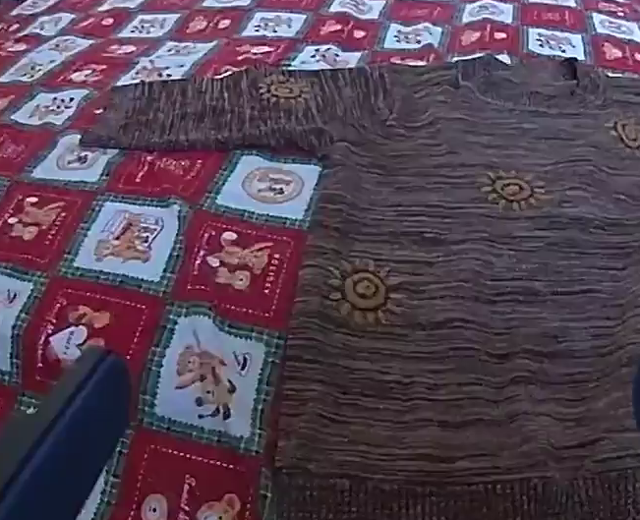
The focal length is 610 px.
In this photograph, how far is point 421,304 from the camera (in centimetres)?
39.5

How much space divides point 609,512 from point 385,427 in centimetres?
14.1

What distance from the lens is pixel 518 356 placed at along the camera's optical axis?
0.364 metres

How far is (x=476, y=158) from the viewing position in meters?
0.492

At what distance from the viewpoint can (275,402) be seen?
36.1 centimetres

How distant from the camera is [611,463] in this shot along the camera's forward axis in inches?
12.17

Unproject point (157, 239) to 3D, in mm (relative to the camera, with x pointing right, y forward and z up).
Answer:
(-121, 436, 13)

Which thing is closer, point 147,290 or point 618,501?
point 618,501

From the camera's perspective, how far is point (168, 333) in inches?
15.23

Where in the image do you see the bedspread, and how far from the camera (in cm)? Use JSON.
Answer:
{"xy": [23, 237], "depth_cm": 43.9}

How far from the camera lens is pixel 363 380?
364mm

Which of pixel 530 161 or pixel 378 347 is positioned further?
pixel 530 161

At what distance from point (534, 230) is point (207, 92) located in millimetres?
359

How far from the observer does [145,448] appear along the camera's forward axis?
1.133 ft

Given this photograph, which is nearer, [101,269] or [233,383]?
[233,383]

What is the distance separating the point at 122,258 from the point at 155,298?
46mm

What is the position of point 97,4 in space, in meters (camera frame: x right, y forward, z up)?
(-0.369, 0.860, 0.398)

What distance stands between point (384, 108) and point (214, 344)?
0.298m
